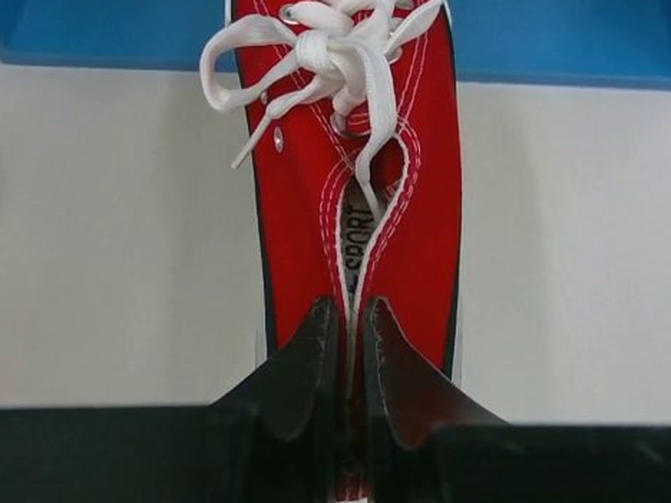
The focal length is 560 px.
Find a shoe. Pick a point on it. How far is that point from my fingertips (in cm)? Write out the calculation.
Where the fingertips would meet: pixel (352, 311), depth ≈ 14.9 cm
Shoe: pixel (336, 30), depth ≈ 16.6 cm
Ahead = object depth - fingertip depth = 16.6 - 14.9 = 1.7 cm
Right of the fingertips ≈ -0.5 cm
Down from the fingertips ≈ -8.1 cm
Straight-line distance = sqrt(ahead^2 + right^2 + down^2) = sqrt(1.7^2 + (-0.5)^2 + (-8.1)^2) = 8.3 cm
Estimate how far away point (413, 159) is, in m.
0.156
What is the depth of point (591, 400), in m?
0.318
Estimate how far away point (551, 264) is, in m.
0.352
